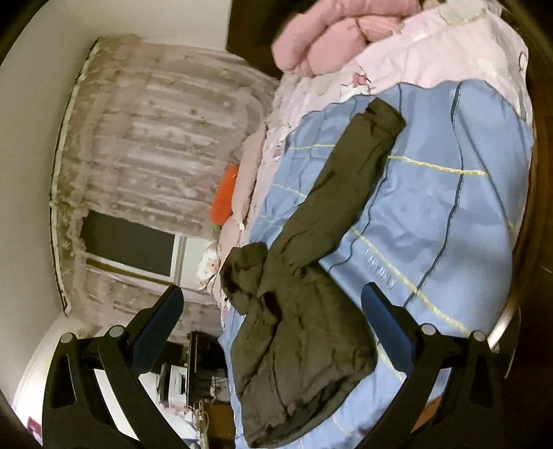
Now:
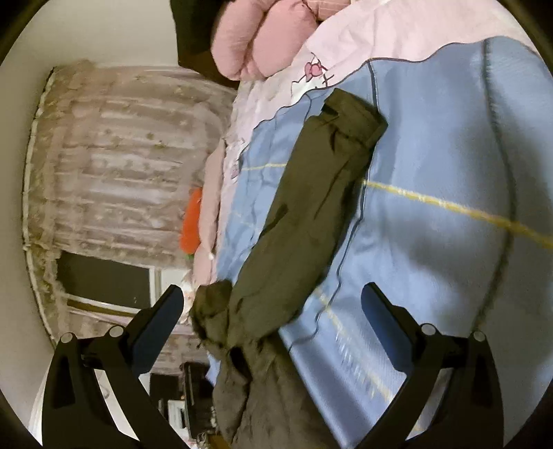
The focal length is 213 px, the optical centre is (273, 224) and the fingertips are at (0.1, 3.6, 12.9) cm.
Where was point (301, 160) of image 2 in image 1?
[348, 141]
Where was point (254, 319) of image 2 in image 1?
[301, 251]
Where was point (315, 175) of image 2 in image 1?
[359, 150]
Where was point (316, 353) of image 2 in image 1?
[352, 270]
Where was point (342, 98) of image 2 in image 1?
[380, 104]
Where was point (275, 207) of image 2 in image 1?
[324, 173]
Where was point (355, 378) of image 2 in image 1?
[381, 276]
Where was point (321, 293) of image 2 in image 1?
[355, 229]
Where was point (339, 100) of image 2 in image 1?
[378, 105]
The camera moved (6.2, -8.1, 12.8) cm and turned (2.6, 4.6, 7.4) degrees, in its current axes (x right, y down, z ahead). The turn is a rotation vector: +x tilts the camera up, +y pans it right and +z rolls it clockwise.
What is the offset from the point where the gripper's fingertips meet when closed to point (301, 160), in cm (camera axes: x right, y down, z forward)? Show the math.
In image 1: (348, 141)
Lens distortion: too large to triangulate
Depth by eye ≈ 28.5 cm
Right of the camera ≈ 3.9 cm
Down from the camera ≈ -8.9 cm
Offset = (right, down, depth) - fingertips = (3.9, -8.9, 28.5) - (0.1, 3.6, 12.9) = (3.8, -12.5, 15.6) cm
Would closing now pinch that exact spot? no
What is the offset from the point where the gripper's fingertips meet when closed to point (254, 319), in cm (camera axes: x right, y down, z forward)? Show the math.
In image 1: (301, 251)
Lens distortion: too large to triangulate
Depth by eye ≈ 31.3 cm
Right of the camera ≈ -3.0 cm
Down from the camera ≈ 15.2 cm
Offset = (right, down, depth) - fingertips = (-3.0, 15.2, 31.3) - (0.1, 3.6, 12.9) = (-3.1, 11.6, 18.4) cm
Would closing now pinch that exact spot? no
